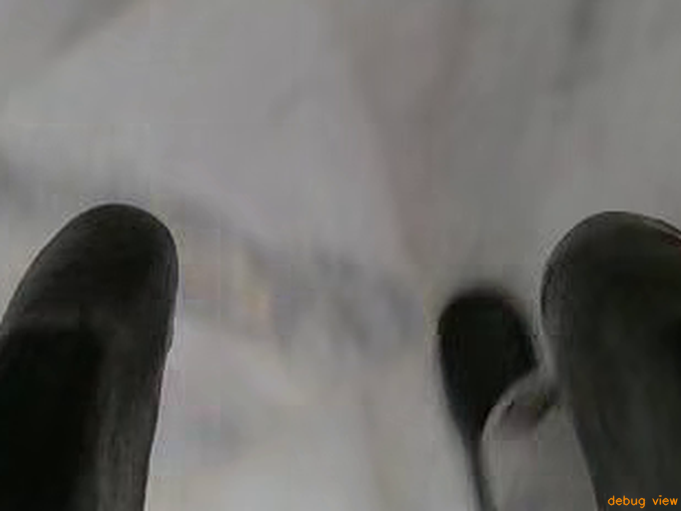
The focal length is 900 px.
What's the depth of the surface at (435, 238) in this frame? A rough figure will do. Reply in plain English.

It's about 65 centimetres away.

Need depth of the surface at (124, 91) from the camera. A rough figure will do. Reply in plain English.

Depth: 65 centimetres.

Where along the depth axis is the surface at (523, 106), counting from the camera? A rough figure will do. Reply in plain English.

That's 64 centimetres.

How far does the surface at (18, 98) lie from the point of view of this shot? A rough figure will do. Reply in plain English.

The depth is 66 centimetres.

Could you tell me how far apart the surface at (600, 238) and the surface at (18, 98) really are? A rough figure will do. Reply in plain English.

It comes to 63 centimetres.

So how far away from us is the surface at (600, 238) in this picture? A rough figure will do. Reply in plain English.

It's roughly 10 centimetres from the lens.

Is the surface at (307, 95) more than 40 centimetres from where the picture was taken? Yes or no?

yes

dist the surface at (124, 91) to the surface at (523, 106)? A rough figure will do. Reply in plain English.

About 29 centimetres apart.

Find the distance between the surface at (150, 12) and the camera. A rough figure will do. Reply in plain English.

That's 65 centimetres.

